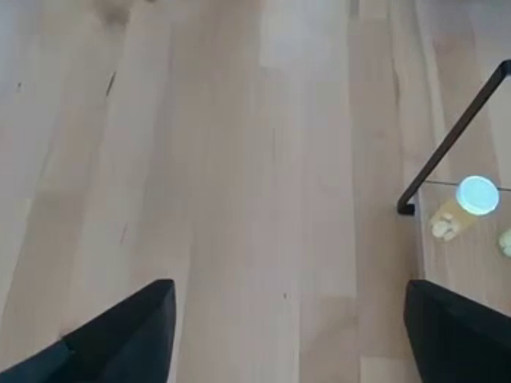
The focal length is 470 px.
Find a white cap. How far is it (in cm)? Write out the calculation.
Position in the image: (476, 192)
Edges: (456, 195), (498, 195)
Apparent size = 498 - 456 = 42 px
True size: about 2.8 cm
Depth = focal length * true size / apparent size = 470 * 2.8 / 42 = 31.3 cm
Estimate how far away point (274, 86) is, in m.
0.478
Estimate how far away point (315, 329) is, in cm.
37.5
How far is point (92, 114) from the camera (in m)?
0.451
